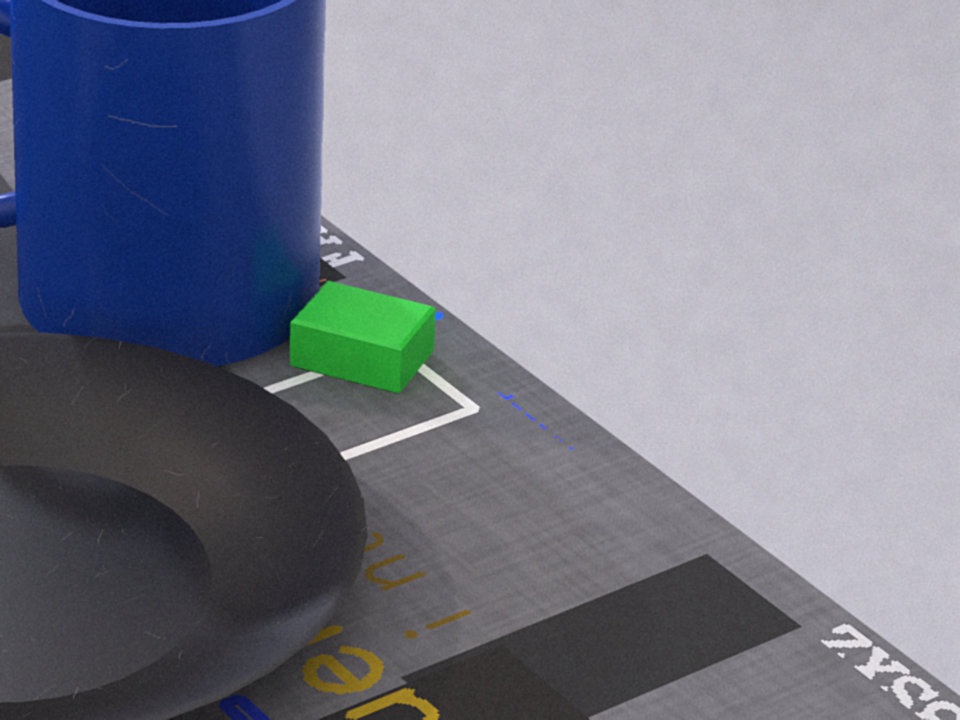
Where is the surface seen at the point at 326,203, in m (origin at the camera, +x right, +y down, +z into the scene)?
(-0.119, -0.122, 2.814)

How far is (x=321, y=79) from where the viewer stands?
103.7cm

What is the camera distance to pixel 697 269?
2.75 meters

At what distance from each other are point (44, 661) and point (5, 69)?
0.33m

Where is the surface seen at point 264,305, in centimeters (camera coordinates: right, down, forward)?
(-6.2, -1.6, 104.6)

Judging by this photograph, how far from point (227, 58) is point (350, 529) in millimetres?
141

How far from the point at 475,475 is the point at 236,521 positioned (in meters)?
0.08

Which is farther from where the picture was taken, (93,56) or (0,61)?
(0,61)

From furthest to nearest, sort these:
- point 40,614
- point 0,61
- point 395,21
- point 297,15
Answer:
1. point 395,21
2. point 0,61
3. point 297,15
4. point 40,614

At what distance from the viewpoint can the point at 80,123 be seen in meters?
1.01

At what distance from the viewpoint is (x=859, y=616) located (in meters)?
2.38

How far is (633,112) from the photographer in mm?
2964

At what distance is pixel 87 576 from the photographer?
954 mm

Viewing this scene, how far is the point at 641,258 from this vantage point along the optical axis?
2.76 m

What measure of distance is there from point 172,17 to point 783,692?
294 millimetres

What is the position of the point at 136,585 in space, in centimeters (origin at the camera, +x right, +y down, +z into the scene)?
(-9.0, 5.9, 95.1)

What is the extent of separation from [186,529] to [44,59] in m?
0.14

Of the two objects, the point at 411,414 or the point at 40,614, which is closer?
the point at 40,614

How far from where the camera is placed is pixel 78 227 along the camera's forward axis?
40.41 inches

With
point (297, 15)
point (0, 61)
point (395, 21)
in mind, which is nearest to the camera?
point (297, 15)

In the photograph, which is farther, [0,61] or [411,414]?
[0,61]

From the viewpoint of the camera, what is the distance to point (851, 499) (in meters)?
2.50

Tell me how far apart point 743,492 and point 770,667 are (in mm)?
1563
